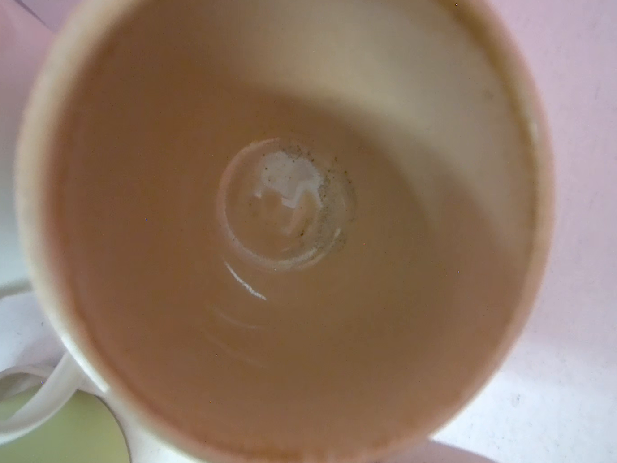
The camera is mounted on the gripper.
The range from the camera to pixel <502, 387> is 12.3 cm.
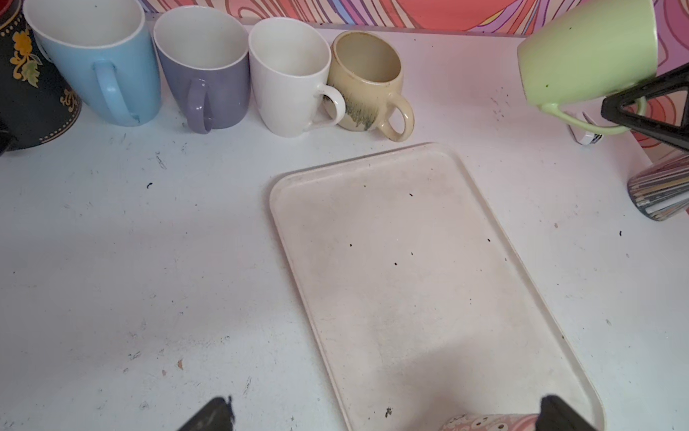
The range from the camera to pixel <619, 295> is 42.4 cm.
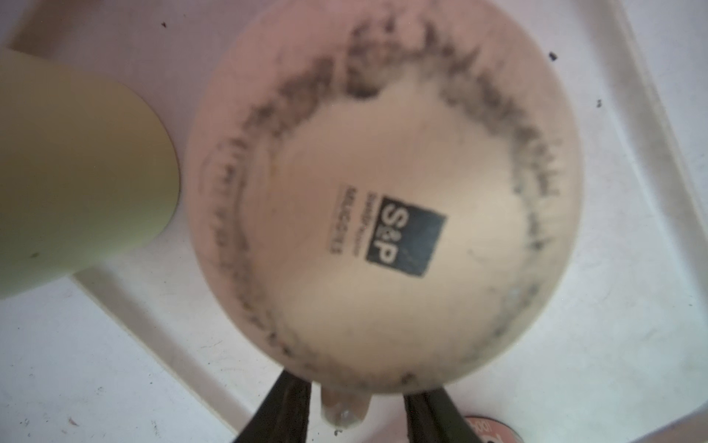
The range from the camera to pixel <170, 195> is 12.4 cm.
